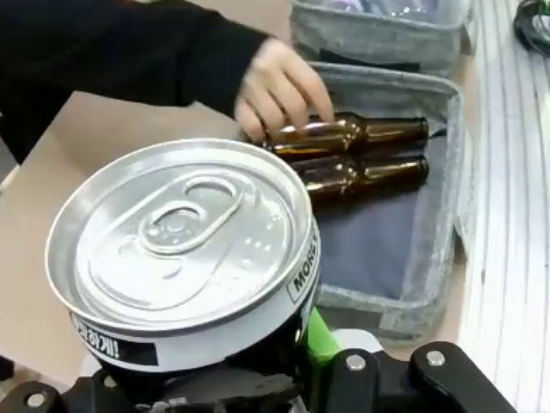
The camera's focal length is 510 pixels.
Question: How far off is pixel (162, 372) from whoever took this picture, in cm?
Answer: 9.3 centimetres.

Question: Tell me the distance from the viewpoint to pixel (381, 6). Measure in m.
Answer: It's about 0.713 metres away.

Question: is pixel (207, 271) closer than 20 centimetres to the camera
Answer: yes

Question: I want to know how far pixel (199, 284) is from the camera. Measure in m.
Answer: It's 0.097 metres away.

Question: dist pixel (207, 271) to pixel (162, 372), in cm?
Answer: It's about 2.2 centimetres.

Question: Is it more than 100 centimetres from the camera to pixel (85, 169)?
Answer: no

